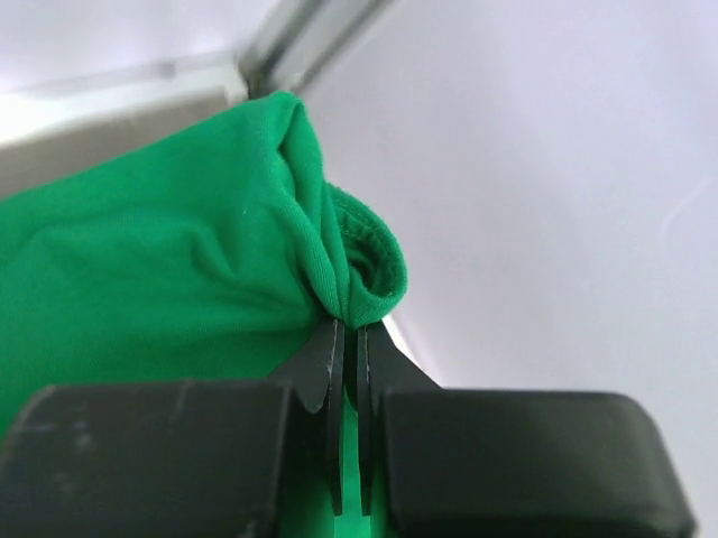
camera depth of the point at (x=293, y=200): 127 millimeters
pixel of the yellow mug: No yellow mug visible
green cloth pixel: (x=168, y=269)
